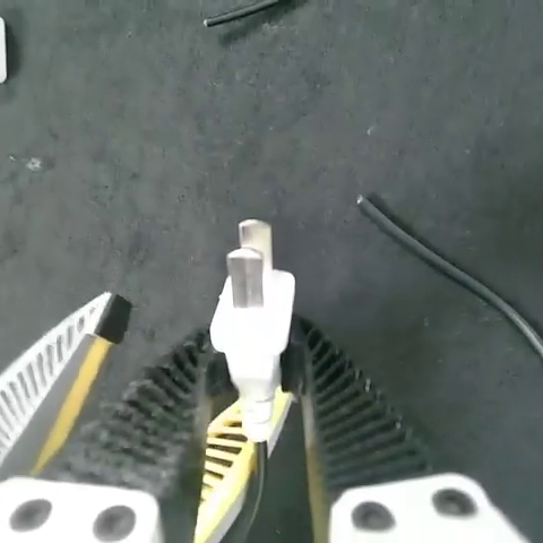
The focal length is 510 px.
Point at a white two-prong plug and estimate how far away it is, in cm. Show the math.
Position in the image: (253, 303)
Edge pixels: (211, 322), (288, 336)
Apparent span = sqrt((288 - 211)^2 + (336 - 322)^2) = 78 px
True span: about 1.7 cm
Distance from the camera = focal length * true span / apparent span = 510 * 1.7 / 78 = 11.1 cm
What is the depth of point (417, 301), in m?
0.222
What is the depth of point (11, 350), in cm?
27.0
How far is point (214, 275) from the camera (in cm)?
23.9
